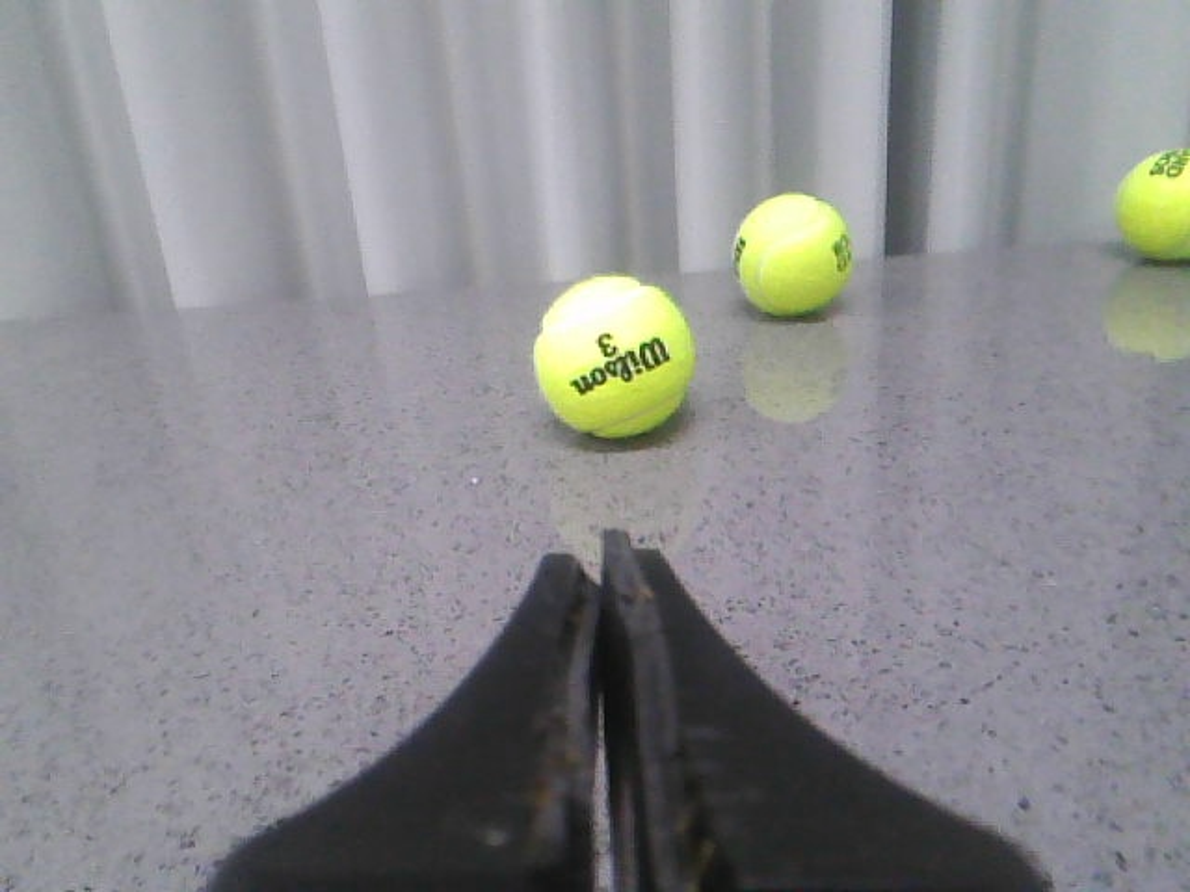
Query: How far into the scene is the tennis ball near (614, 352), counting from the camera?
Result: Estimated at 36.5 centimeters.
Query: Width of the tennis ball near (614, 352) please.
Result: Around 6.5 centimeters across.
